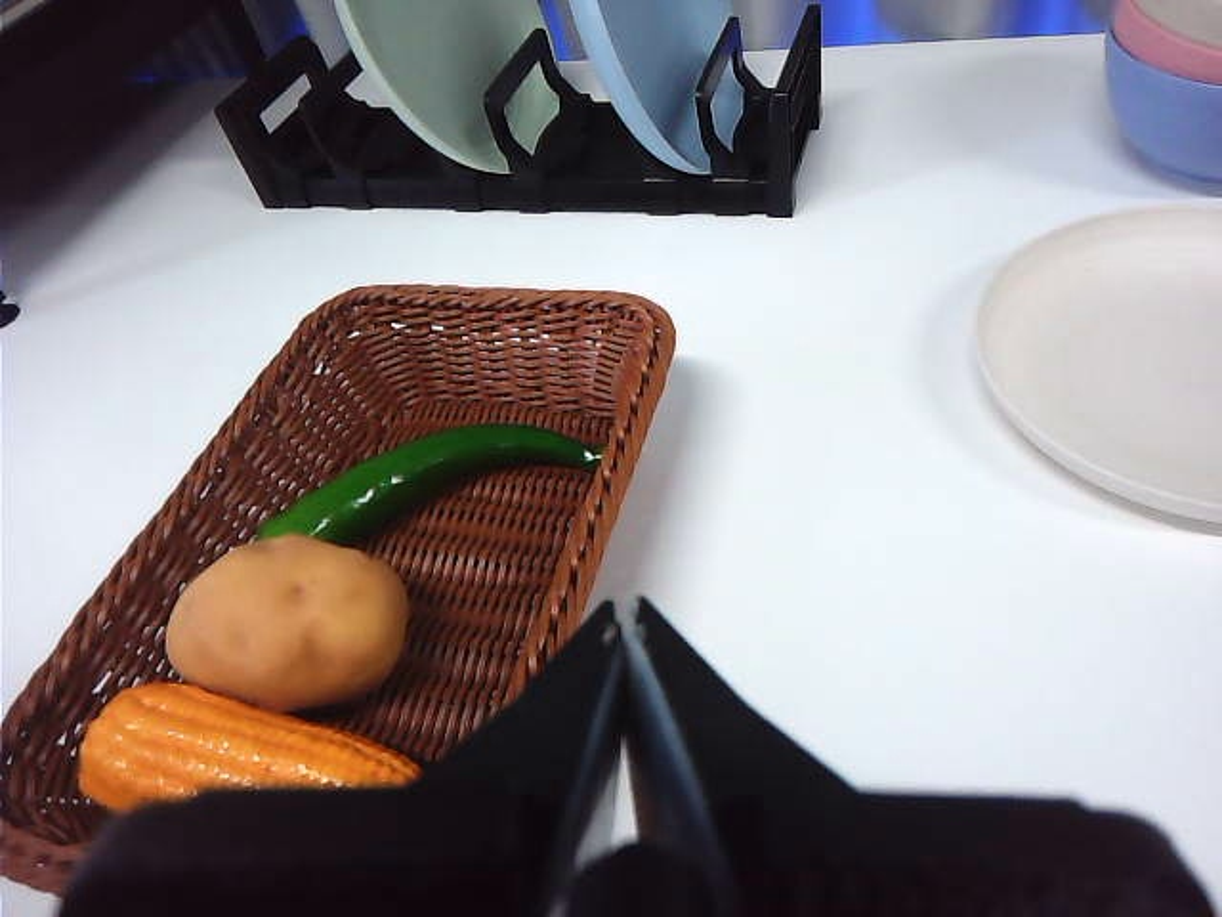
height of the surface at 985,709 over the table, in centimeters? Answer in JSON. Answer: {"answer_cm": 0.0}
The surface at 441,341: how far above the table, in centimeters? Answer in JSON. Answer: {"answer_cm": 4.4}
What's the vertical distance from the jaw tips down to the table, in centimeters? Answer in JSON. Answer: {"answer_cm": 20.4}
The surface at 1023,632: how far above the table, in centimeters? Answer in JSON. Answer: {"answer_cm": 0.0}
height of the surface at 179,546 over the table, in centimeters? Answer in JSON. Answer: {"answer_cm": 5.7}
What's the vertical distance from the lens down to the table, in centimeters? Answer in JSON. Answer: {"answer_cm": 31.8}
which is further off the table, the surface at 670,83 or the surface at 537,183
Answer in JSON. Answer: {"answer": "surface at 670,83"}
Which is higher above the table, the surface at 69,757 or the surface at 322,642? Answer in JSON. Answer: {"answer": "surface at 322,642"}
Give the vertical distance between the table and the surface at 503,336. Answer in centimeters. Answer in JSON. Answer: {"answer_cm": 4.9}
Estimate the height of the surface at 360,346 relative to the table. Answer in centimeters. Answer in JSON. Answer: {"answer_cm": 4.7}
